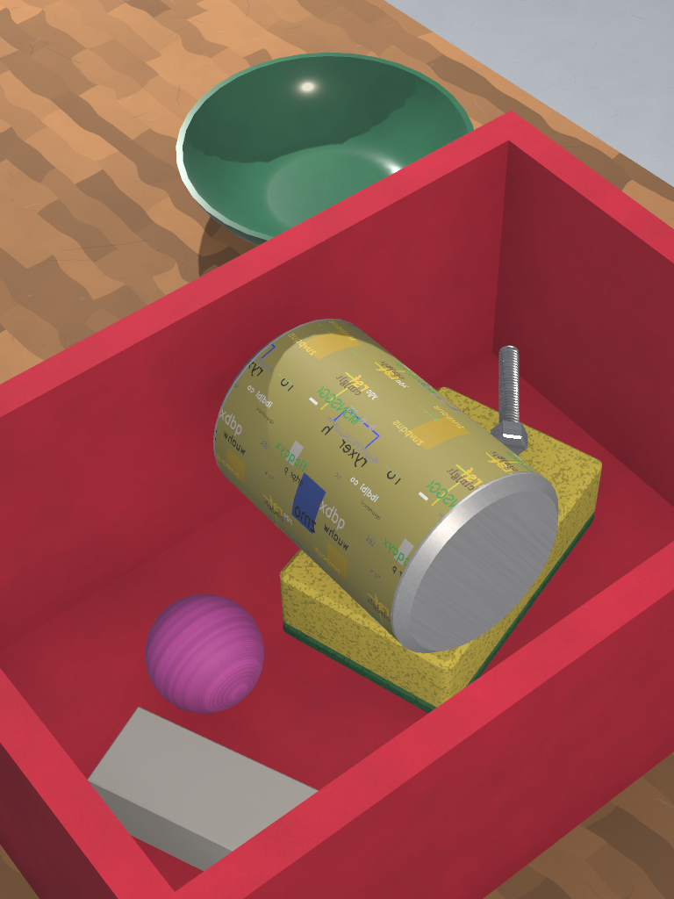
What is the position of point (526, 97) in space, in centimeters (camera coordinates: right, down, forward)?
(9.5, -17.6, 85.4)

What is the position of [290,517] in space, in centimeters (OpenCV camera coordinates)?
(-1.6, 2.3, 58.7)

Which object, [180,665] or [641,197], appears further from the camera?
[641,197]

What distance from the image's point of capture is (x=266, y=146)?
0.822 metres

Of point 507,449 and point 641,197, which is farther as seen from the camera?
point 641,197

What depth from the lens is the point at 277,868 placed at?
454 mm

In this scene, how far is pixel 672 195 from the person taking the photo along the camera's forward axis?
0.805 m

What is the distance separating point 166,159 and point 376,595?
342 millimetres

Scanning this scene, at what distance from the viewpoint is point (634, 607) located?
50.7cm

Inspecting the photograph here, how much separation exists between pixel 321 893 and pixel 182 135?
41.3 cm

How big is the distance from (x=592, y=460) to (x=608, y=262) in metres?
0.076

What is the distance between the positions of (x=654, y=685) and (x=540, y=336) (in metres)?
0.191

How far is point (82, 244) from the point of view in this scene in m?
0.789

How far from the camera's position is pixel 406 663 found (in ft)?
1.981

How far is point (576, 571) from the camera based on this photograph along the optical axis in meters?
0.661

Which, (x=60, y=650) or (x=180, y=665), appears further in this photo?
(x=60, y=650)

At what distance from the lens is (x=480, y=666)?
2.045ft
